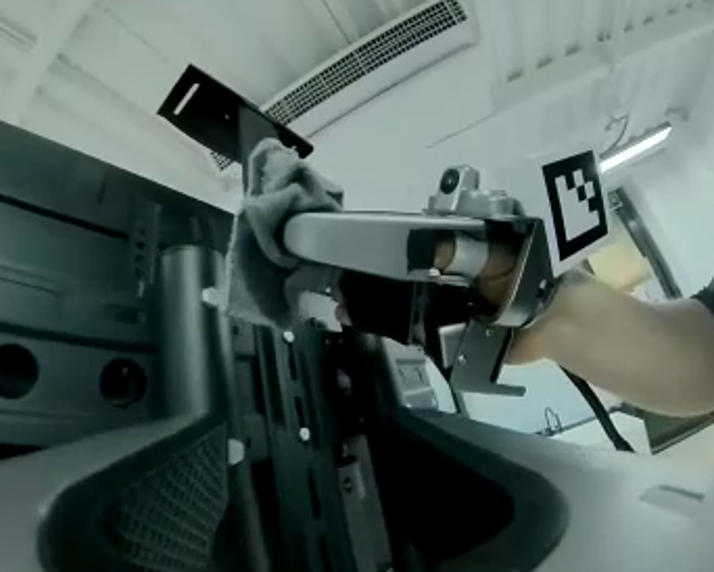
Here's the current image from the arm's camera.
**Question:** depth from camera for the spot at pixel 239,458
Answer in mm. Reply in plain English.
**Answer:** The spot at pixel 239,458 is at a depth of 153 millimetres.

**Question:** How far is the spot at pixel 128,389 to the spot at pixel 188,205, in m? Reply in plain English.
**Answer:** From the spot at pixel 128,389 to the spot at pixel 188,205 it is 0.305 metres.

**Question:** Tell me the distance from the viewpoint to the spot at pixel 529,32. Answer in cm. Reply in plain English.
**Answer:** The spot at pixel 529,32 appears at a camera distance of 145.1 centimetres.

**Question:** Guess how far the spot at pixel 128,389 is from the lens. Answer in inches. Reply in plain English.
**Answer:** The spot at pixel 128,389 has a depth from the camera of 6.7 inches.

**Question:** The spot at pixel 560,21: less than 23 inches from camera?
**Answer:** no

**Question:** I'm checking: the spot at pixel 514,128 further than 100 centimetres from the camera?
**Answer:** yes

